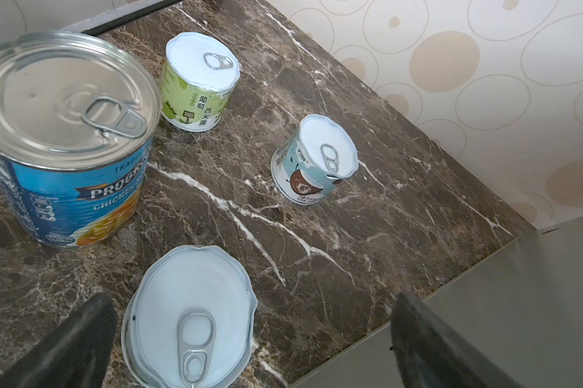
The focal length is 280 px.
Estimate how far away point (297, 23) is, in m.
0.573
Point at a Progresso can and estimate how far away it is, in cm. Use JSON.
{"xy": [59, 105], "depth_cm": 14.0}
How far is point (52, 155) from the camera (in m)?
0.126
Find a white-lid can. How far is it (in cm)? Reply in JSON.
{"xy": [189, 314], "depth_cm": 15.8}
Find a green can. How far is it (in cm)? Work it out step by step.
Position in the image: (201, 74)
Endpoints: (161, 76), (233, 88)
Size in the image = √((233 - 161)² + (88 - 76)²) = 73 px
Actual size ≈ 6.9 cm
Distance from the camera = focal length · actual size / size in the image = 280 · 6.9 / 73 = 26.5 cm
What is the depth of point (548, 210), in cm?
55.8
